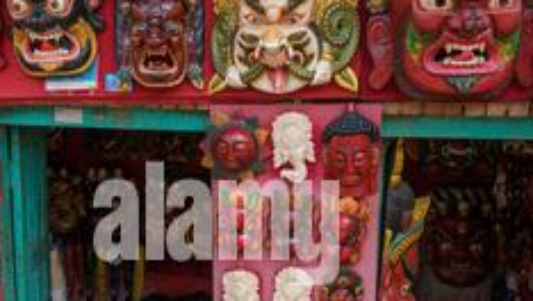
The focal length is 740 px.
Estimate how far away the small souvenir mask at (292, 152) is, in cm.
377.9
